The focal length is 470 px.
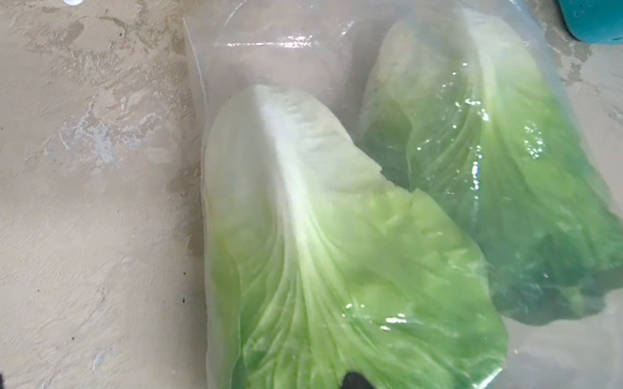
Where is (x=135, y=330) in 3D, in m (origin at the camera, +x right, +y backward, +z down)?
(-0.100, -0.262, 0.072)

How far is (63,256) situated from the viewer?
0.251 m

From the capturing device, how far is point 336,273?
215 mm

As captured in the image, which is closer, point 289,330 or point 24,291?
point 289,330

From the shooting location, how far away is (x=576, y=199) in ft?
0.895

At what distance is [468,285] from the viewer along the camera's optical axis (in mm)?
227

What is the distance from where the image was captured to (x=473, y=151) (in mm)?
269

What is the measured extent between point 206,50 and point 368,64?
11.8cm

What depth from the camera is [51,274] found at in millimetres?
247

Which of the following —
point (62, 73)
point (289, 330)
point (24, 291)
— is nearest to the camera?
point (289, 330)

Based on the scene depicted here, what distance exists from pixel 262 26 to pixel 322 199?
0.516 ft

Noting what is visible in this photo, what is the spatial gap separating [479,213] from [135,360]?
0.629 feet

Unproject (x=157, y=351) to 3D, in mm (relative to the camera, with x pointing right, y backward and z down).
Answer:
(-87, -265, 83)

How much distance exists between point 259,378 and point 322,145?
0.100 metres

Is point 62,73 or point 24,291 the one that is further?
point 62,73

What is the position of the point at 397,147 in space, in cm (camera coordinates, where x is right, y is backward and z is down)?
(4.3, -28.2, -2.6)

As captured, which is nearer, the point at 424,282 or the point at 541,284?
the point at 424,282

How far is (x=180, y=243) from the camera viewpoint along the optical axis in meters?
0.280

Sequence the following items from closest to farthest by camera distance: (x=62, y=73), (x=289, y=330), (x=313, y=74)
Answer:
(x=289, y=330) < (x=62, y=73) < (x=313, y=74)

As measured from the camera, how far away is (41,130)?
25.6 centimetres

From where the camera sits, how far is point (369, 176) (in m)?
0.234

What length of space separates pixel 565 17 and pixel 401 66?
0.202 metres

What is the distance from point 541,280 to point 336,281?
110mm
